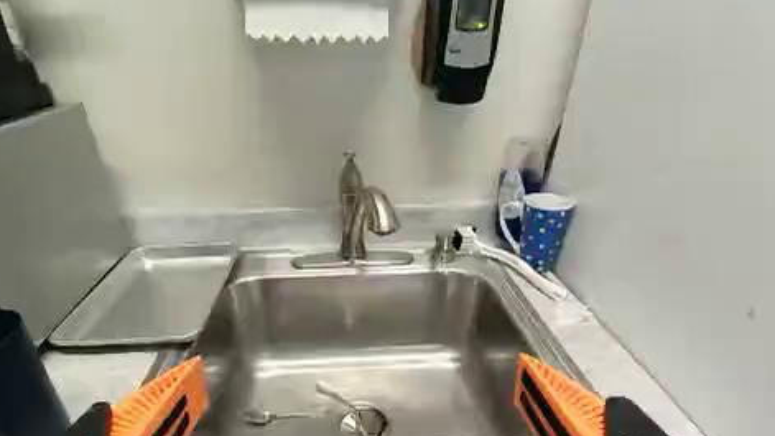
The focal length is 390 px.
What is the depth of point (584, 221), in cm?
72.2
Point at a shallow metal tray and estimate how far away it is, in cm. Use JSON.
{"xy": [153, 300], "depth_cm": 73.4}
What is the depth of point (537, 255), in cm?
78.5
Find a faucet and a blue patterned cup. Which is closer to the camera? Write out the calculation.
Faucet: pixel (366, 203), depth ~ 62.7 cm
Blue patterned cup: pixel (548, 211), depth ~ 73.7 cm
Compare the depths: 62.7 < 73.7
Closer: faucet
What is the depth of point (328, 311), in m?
0.844
